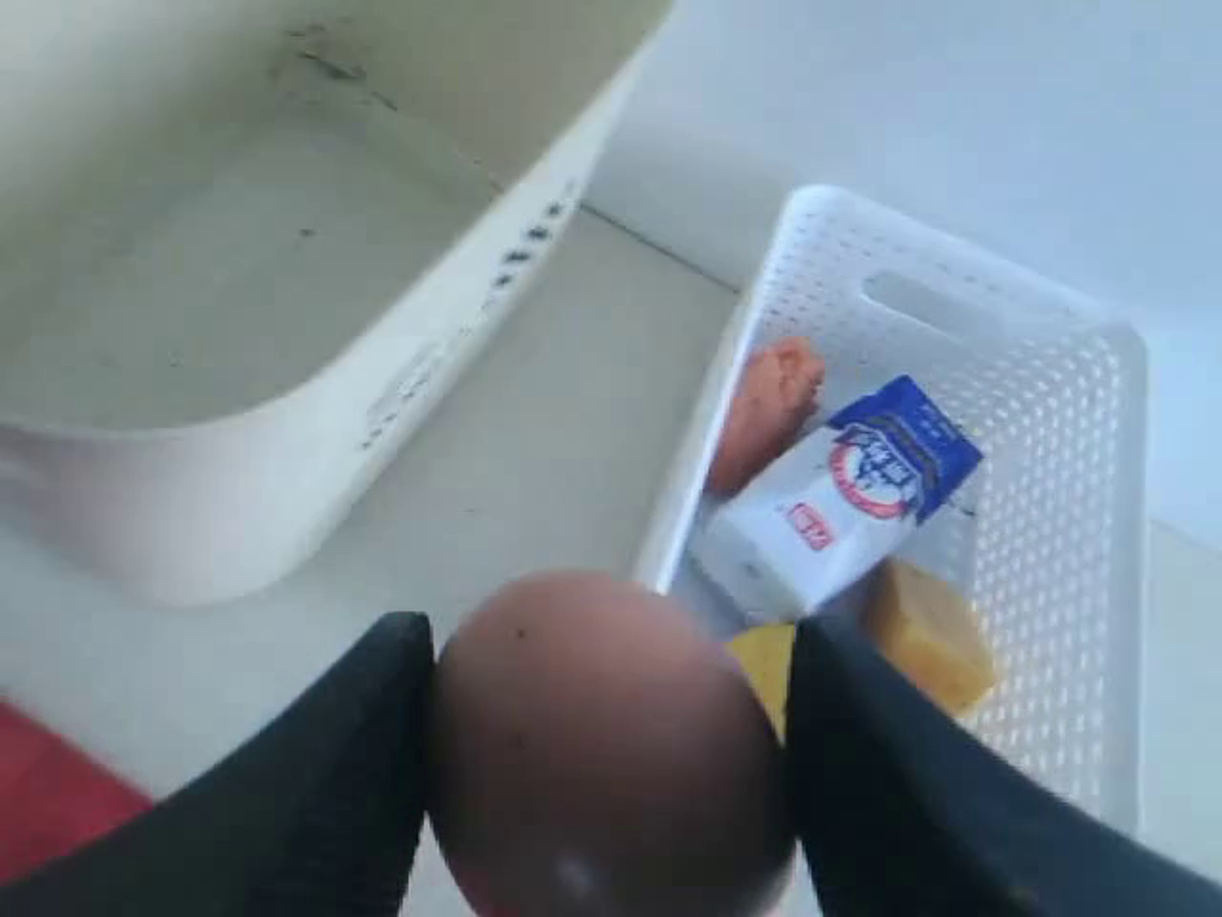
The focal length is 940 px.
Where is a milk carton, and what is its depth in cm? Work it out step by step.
Position in the image: (842, 499)
Endpoints: (727, 599), (944, 412)
Apparent span = √((944 − 727)² + (599 − 412)²) = 286 px
Actual span ≈ 10.8 cm
Distance from the camera = focal length × actual span ÷ apparent span = 940 × 10.8 ÷ 286 = 35.5 cm
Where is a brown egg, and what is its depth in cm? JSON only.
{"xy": [606, 765], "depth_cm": 9.2}
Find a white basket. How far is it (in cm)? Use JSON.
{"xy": [1070, 572], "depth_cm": 32.1}
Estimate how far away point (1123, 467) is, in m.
0.321
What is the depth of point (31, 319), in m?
0.332
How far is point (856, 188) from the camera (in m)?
0.358
